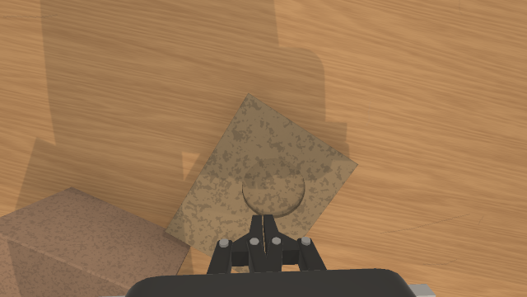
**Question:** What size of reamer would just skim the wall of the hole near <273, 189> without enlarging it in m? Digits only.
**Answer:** 0.045

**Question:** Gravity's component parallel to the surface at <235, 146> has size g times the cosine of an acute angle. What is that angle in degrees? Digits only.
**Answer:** 90

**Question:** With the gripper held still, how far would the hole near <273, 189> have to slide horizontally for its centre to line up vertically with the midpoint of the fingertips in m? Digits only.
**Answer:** 0.015

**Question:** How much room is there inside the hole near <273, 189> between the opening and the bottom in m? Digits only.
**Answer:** 0.004

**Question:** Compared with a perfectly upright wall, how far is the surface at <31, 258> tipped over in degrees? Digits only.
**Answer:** 90

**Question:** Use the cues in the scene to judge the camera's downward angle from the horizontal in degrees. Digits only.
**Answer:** 79

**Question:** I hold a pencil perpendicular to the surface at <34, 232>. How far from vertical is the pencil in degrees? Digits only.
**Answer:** 90

